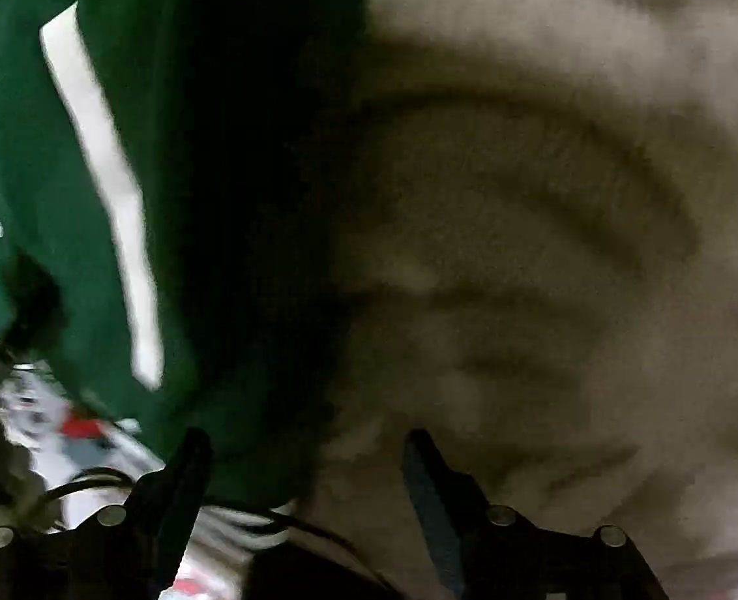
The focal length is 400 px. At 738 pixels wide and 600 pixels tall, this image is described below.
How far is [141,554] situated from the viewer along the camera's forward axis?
0.054 metres

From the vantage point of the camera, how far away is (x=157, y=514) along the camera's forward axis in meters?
0.065

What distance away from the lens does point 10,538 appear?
41 millimetres

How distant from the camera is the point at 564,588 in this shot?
0.055 metres

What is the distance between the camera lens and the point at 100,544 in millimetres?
49

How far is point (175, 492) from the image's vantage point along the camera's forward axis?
74 mm

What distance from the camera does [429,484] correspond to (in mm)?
88

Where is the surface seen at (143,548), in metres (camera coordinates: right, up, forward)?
(-0.040, -0.046, 0.055)

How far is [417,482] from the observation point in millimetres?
96

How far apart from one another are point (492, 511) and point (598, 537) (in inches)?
0.98

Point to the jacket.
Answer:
(62, 151)

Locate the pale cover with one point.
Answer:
[570,216]

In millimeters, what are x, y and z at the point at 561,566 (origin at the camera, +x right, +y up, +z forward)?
(40, -49, 58)
